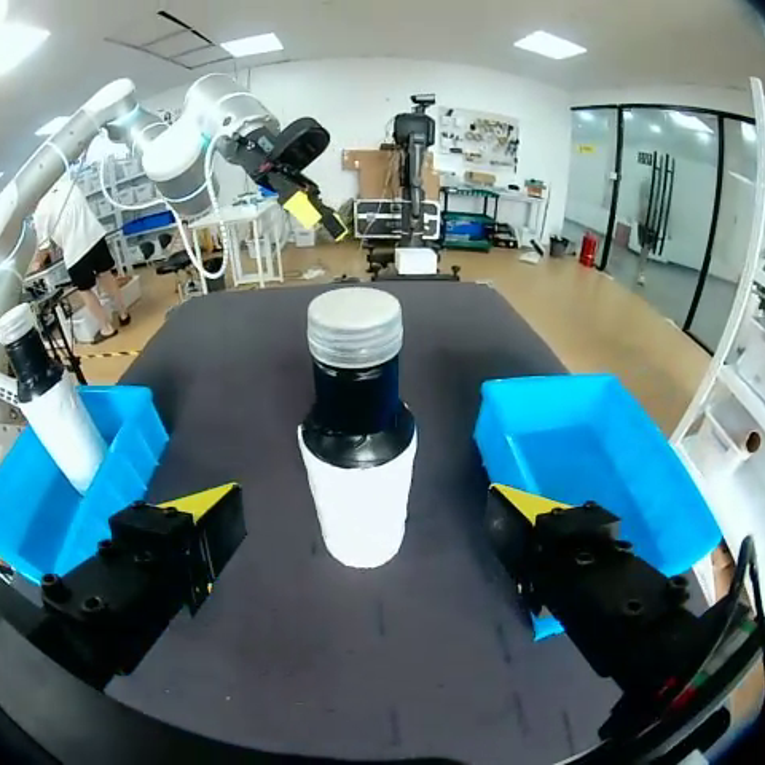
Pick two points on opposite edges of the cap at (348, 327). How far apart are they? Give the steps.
Physical size: about 3.8 cm
Opposite edges: (308, 327), (402, 327)
Apparent size = 402 - 308 = 94 px
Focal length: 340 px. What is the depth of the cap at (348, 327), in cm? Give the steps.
Depth = focal length * physical size / apparent size = 340 * 3.8 / 94 = 13.7 cm
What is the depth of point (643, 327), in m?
2.33
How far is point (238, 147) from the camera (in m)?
0.35
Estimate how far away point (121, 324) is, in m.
2.15
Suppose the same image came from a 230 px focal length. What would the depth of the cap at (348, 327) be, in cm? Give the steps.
Depth = focal length * physical size / apparent size = 230 * 3.8 / 94 = 9.3 cm
